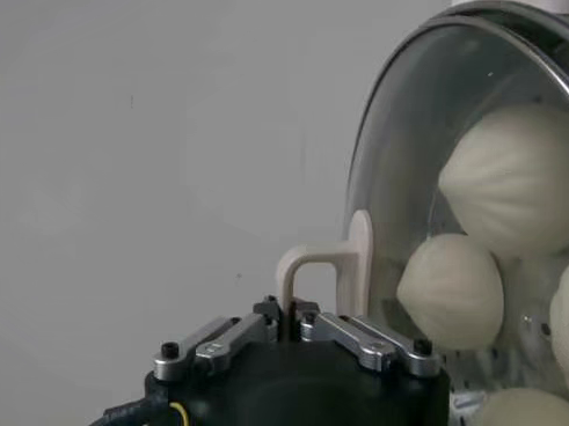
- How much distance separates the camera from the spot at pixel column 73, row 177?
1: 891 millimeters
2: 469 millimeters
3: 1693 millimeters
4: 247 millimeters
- 2
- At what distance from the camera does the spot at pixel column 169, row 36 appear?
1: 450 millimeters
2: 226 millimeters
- 1
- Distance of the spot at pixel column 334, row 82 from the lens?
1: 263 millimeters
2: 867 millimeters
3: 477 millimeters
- 3
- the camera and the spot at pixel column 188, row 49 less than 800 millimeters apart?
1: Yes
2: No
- 1
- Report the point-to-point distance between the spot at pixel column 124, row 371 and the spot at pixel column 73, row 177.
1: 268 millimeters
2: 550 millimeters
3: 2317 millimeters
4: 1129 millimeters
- 1
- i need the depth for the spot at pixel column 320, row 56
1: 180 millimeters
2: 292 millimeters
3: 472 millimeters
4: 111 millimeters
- 3
